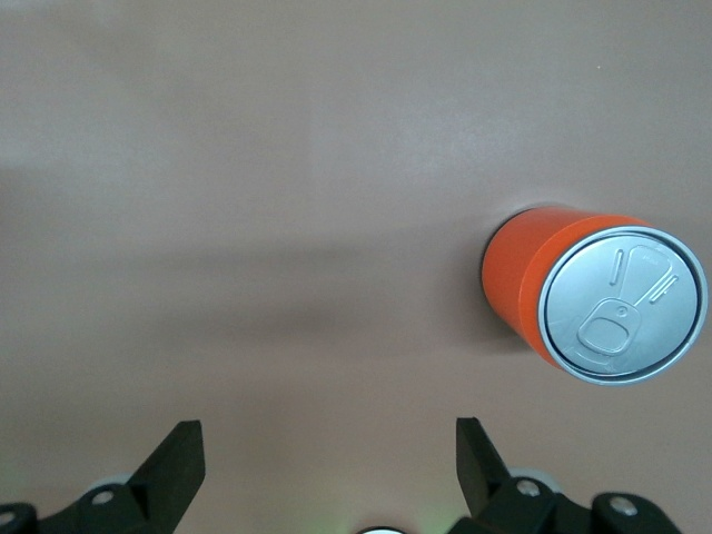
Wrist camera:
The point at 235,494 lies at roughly 72.2cm from the camera.
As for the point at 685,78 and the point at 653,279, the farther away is the point at 685,78.
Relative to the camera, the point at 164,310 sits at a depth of 66.1cm.
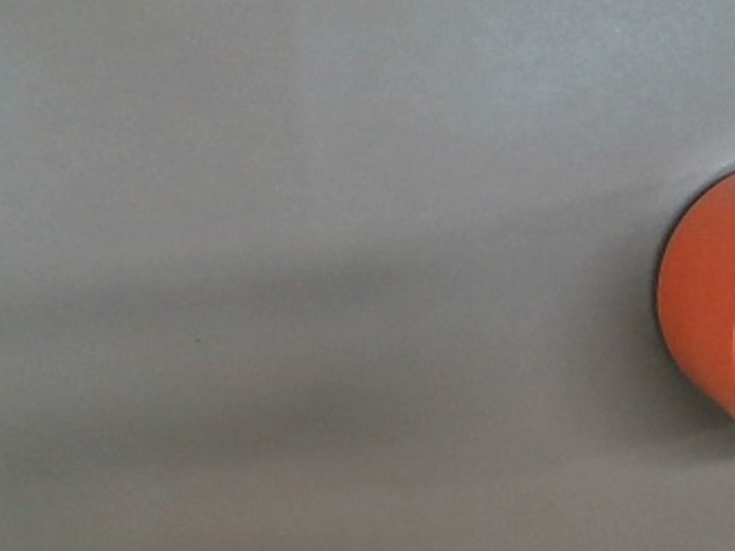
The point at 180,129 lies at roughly 62.6cm from the camera.
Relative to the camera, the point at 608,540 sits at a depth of 65.0cm.
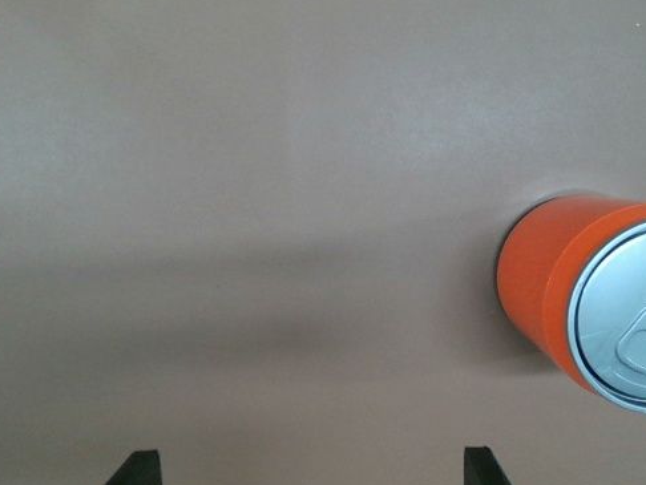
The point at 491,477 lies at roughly 12.4cm from the camera.
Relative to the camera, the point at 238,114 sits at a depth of 60.4cm.
